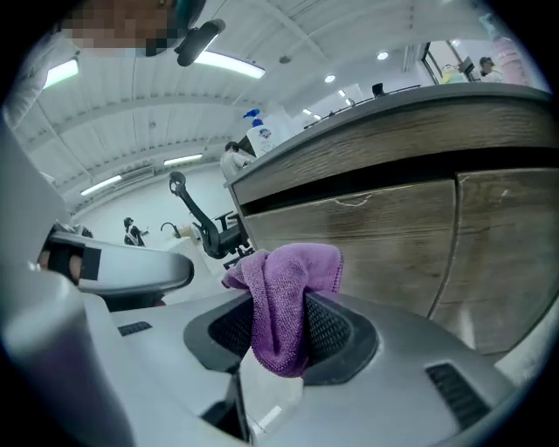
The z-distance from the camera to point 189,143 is 297.2 centimetres.
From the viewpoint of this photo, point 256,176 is 23.2 centimetres away.
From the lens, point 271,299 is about 8.4 centimetres away.
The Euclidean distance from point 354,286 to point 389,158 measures 20.4 centimetres.
